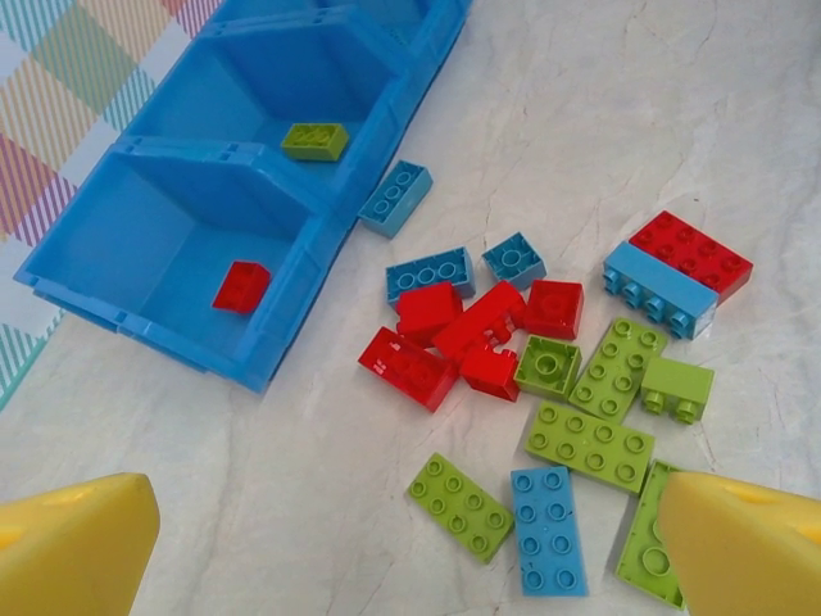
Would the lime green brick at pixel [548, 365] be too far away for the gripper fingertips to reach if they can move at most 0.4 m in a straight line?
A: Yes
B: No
B
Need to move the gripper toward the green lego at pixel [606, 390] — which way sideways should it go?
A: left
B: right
B
